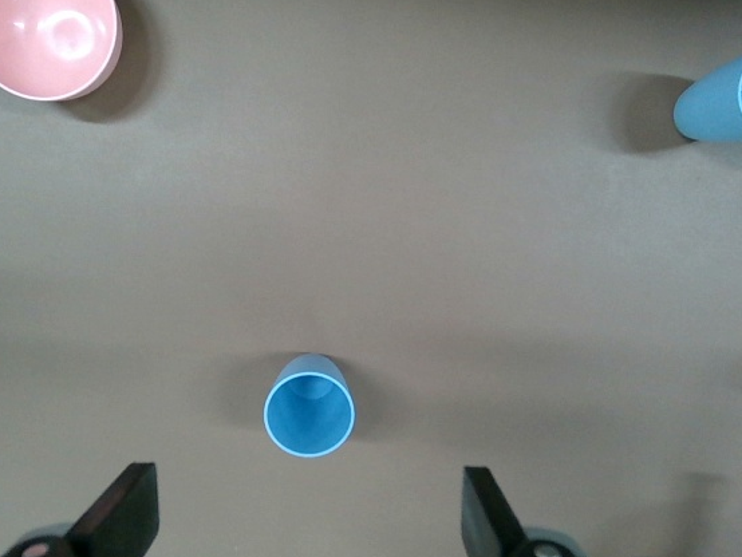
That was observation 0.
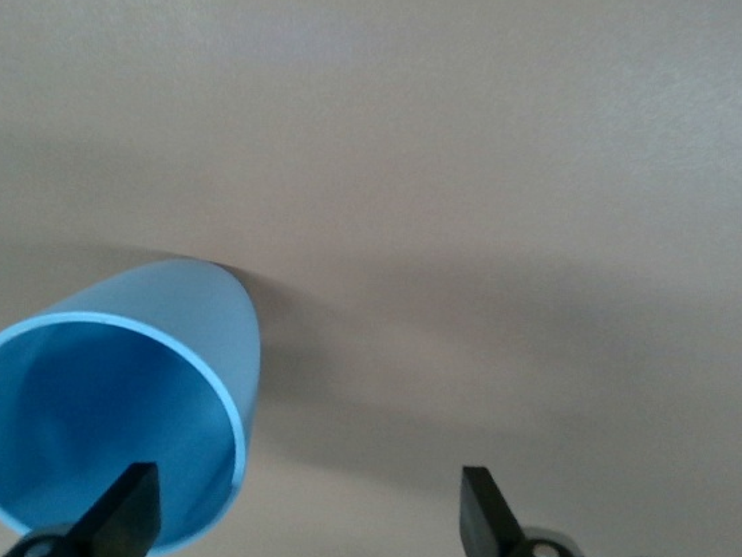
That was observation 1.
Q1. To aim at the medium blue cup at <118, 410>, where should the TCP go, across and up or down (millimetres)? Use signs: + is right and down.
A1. [-78, -9]

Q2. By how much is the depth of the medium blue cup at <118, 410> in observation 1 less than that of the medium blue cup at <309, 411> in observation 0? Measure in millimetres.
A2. 326

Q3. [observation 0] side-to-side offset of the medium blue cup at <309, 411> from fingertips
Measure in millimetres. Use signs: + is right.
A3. -25

